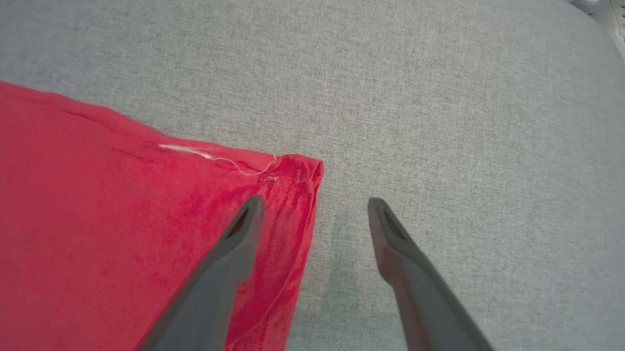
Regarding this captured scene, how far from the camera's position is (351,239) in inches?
5.89

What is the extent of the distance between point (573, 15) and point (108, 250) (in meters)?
0.408

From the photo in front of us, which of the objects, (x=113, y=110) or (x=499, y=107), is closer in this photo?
(x=113, y=110)

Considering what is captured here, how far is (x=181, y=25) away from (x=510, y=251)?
25.2 cm

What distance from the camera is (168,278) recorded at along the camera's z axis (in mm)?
131

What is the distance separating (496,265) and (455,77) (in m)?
0.127

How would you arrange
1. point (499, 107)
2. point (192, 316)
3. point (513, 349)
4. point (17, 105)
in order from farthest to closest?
point (499, 107) > point (513, 349) > point (17, 105) > point (192, 316)

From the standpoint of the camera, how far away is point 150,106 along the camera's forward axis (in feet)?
0.475

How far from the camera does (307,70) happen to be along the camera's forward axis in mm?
164

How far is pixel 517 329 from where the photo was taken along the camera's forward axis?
159 millimetres

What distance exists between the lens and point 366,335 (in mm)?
144

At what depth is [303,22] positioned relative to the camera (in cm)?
17.1

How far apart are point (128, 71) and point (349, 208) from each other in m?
0.151

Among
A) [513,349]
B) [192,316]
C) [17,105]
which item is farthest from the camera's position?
[513,349]

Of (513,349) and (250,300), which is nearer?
(250,300)

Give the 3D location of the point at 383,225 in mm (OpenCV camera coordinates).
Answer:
(24, 17, 89)

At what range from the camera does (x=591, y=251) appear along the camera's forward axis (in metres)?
0.178

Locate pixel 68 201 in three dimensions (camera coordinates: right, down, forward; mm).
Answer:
(-128, 14, 129)

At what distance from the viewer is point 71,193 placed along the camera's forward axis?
13.0cm

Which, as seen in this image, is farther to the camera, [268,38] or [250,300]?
[268,38]

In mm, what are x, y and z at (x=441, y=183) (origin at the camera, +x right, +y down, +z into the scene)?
(81, 5, 165)

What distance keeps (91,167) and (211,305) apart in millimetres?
120

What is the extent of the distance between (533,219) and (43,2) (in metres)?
0.344
